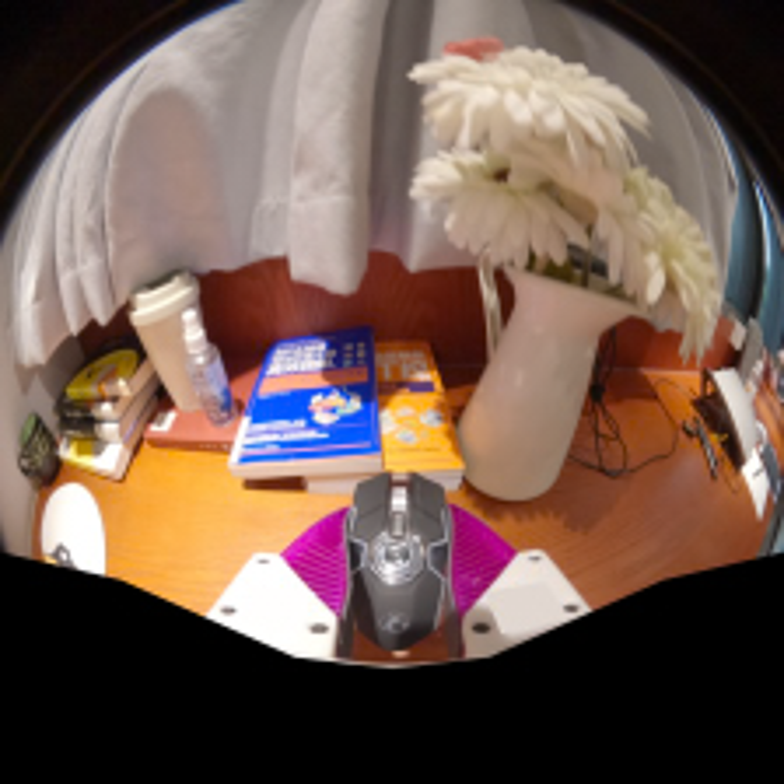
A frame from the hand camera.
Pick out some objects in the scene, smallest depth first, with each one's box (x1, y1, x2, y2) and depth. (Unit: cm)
- white flower: [410, 150, 588, 266]; 12.9 cm
- white vase: [458, 270, 640, 500]; 23.8 cm
- clear spray bottle: [182, 308, 234, 427]; 26.4 cm
- blue book: [228, 326, 382, 480]; 30.2 cm
- yellow book: [304, 340, 466, 494]; 30.2 cm
- red book: [144, 357, 259, 452]; 30.2 cm

